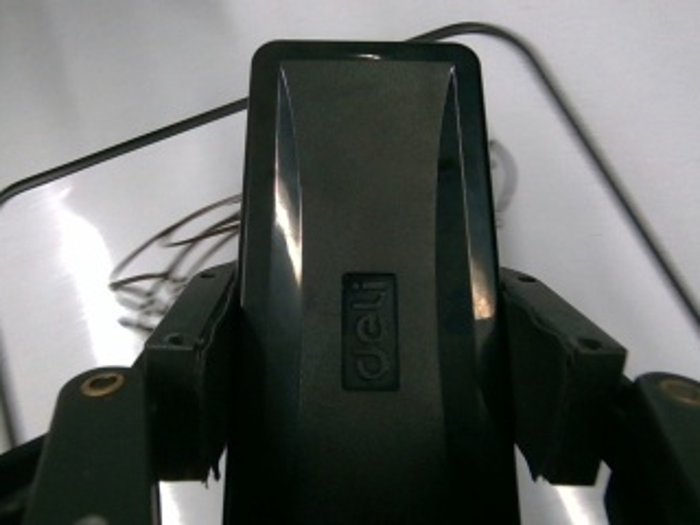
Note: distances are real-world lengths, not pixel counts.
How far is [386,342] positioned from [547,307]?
1.02 inches

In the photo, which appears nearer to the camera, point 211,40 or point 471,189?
point 471,189

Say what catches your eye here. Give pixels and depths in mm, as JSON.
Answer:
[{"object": "black eraser block", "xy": [364, 296], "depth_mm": 79}]

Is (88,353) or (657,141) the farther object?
(657,141)

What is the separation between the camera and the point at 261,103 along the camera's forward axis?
89 mm

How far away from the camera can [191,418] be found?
0.06 metres

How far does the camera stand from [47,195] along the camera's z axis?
12.0 cm

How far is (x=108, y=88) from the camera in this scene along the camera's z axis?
132 mm

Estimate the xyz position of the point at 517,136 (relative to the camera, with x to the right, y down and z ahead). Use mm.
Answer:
(46, -35, 135)

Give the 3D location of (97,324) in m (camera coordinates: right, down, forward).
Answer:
(-0.062, 0.015, 0.112)

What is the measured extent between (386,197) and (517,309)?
28 mm

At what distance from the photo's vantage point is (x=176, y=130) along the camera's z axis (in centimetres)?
12.8

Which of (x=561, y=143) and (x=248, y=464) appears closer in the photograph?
(x=248, y=464)

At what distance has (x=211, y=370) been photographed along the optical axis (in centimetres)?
6.4

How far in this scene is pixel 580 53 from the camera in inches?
5.82

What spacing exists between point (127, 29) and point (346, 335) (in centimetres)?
12.1

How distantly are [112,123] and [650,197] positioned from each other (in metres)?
0.15

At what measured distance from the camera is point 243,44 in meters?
0.14
